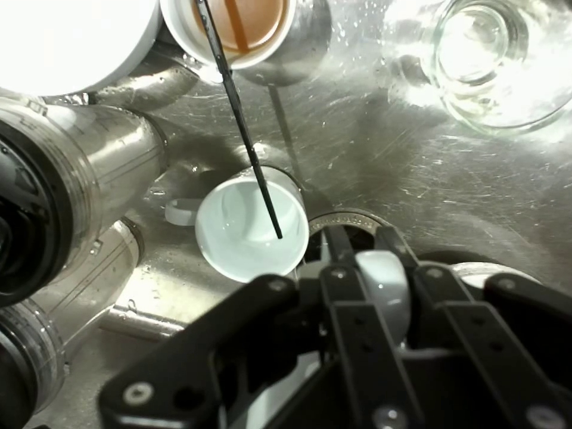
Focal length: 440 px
I want to know how far the surface at (400, 24) is from the camera.
Answer:
approximately 336 millimeters
Tell me the distance from the camera to the surface at (170, 170).
Answer:
approximately 396 millimeters
Do you think the surface at (401, 300) or the surface at (33, 30) is closer to the camera?
Answer:
the surface at (401, 300)
What's the depth of the surface at (218, 157) in this frame?
Answer:
approximately 389 millimeters
Report the depth value at the surface at (562, 399).
Answer:
approximately 72 millimeters
how far is it the surface at (441, 175) to the surface at (562, 399)
Answer:
approximately 323 millimeters
